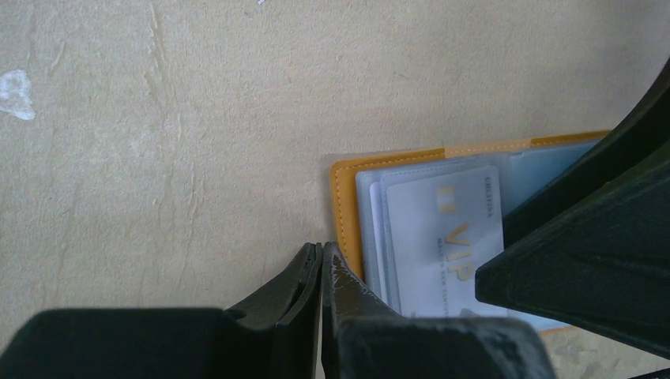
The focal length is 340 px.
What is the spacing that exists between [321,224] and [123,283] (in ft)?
0.275

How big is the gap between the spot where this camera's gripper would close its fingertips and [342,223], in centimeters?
1.4

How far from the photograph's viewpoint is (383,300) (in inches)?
5.72

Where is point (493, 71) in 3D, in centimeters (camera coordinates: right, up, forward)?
(7.5, 5.9, 16.5)

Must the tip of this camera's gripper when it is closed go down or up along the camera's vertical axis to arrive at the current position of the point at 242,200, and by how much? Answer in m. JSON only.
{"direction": "up", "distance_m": 0.022}

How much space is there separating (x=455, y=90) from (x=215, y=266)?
0.135 metres

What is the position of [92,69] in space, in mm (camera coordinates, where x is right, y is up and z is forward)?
(-93, 46, 126)

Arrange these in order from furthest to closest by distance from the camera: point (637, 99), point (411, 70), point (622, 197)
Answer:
point (637, 99) > point (411, 70) > point (622, 197)

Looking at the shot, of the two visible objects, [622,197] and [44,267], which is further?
[44,267]

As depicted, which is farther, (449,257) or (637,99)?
(637,99)

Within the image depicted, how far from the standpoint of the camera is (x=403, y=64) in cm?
15.4

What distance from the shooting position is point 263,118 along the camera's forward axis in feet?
0.466

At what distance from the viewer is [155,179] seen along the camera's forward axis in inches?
5.31

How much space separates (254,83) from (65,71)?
6.8 centimetres

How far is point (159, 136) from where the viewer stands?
13.4 centimetres

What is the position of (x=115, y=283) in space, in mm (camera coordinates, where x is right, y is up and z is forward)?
(-90, -37, 135)

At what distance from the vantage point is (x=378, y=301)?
0.083 meters

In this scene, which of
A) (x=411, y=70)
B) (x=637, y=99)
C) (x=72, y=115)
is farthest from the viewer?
(x=637, y=99)

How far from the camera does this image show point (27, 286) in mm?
128

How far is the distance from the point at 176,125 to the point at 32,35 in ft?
0.183

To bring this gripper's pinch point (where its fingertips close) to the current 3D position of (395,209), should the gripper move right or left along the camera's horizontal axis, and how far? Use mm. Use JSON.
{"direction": "right", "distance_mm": 31}

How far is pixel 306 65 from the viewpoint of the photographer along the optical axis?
0.144 m

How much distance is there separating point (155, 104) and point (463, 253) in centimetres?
14.3

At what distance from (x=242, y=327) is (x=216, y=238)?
0.111 metres

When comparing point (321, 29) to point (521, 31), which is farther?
point (521, 31)

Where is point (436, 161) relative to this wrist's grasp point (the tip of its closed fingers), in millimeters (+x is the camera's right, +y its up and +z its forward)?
(51, 39, 5)

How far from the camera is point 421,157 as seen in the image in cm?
15.7
